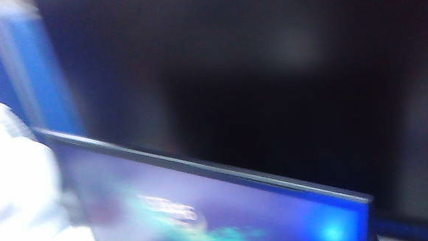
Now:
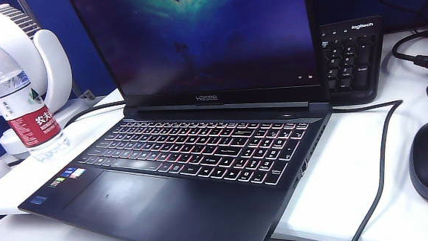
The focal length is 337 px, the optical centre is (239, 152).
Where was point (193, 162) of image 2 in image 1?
out of view
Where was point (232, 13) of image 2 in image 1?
out of view
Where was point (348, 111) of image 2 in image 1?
out of view
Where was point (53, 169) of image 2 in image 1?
out of view
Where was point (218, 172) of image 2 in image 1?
out of view
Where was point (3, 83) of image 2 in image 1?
out of view
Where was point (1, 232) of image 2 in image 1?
out of view
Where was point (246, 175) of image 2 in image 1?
out of view
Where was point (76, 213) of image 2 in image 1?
out of view
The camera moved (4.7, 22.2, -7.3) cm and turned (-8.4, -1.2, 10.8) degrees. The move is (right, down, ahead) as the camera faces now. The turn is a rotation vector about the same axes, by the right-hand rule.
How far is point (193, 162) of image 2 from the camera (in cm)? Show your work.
Same point in image 1: out of view, so can't triangulate
Depth by eye ≈ 40.0 cm
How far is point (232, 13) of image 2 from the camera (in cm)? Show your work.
Same point in image 1: out of view, so can't triangulate
Depth by eye ≈ 38.7 cm
